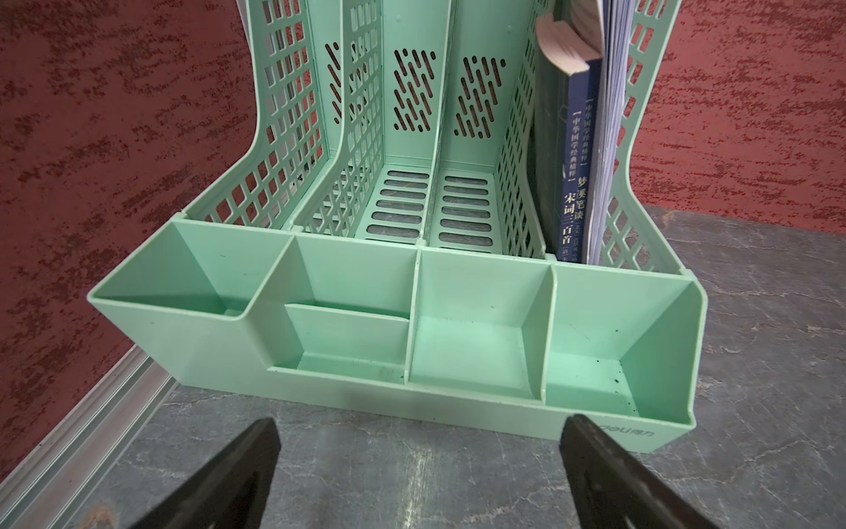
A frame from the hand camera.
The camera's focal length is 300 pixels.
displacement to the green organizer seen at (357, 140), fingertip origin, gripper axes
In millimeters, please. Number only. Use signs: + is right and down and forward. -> [-64, -55, +259]
